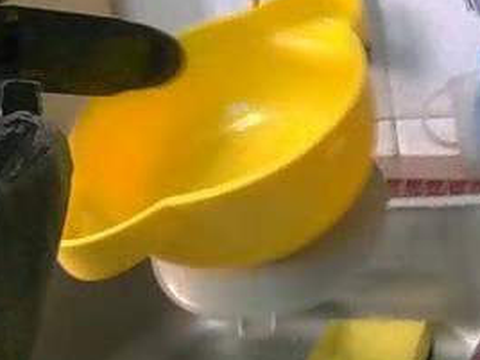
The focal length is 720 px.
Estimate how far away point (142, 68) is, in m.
0.257
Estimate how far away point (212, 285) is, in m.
0.214
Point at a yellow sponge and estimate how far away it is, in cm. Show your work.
Pixel: (360, 353)
Edges: (316, 346), (424, 359)
Size in the image = √((424 − 316)² + (359 − 346)²) = 109 px
True size ≈ 9.2 cm
Depth = focal length × true size ÷ size in the image = 720 × 9.2 ÷ 109 = 60.8 cm
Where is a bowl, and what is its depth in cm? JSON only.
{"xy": [292, 106], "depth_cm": 27.1}
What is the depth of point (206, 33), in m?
0.273
